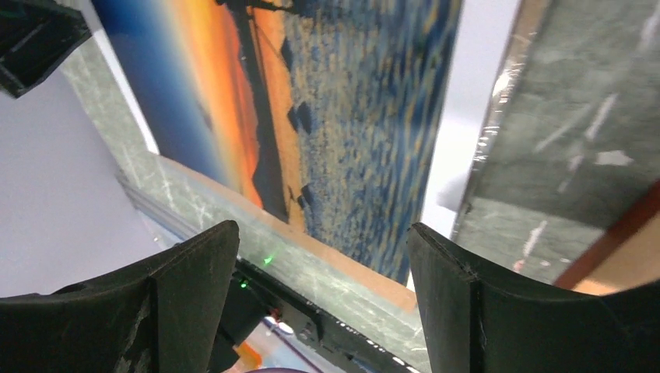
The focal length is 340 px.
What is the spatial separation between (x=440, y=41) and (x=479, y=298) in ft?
0.28

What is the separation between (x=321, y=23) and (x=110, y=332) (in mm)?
129

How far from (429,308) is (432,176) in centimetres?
6.3

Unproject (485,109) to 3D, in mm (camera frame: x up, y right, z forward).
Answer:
(28, 55, 124)

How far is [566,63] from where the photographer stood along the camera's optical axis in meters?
0.10

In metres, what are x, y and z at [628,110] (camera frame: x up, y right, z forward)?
(0.023, 0.089, 0.101)

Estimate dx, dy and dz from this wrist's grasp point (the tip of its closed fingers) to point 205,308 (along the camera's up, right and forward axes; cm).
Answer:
(-2.2, -3.7, -3.9)

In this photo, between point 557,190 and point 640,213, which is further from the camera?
point 557,190

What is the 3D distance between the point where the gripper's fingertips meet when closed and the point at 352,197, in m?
0.05

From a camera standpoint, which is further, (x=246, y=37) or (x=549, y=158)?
(x=246, y=37)

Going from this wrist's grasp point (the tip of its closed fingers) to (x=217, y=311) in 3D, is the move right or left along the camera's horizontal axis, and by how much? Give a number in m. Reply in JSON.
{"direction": "left", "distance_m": 0.037}

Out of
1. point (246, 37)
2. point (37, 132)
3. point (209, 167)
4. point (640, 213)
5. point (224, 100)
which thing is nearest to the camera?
point (640, 213)

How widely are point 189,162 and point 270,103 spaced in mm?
162

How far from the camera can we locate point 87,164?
0.48 m

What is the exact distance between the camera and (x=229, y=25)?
0.17 meters

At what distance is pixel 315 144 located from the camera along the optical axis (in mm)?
190

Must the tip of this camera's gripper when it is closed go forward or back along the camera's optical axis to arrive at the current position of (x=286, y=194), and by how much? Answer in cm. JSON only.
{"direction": "forward", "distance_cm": 9.4}

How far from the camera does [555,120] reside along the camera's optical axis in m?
0.12

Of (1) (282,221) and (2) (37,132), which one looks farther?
(2) (37,132)

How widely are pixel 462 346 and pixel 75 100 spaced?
52.2 centimetres

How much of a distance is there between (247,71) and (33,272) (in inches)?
20.26

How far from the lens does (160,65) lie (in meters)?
0.24

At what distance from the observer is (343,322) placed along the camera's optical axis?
338mm

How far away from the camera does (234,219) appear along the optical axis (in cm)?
34.5

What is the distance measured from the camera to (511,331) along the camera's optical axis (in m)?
0.06

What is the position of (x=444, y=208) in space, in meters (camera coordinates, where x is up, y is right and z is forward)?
(-0.012, 0.053, 0.164)

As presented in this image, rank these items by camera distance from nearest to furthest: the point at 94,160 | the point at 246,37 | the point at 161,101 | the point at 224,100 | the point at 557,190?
the point at 557,190 < the point at 246,37 < the point at 224,100 < the point at 161,101 < the point at 94,160
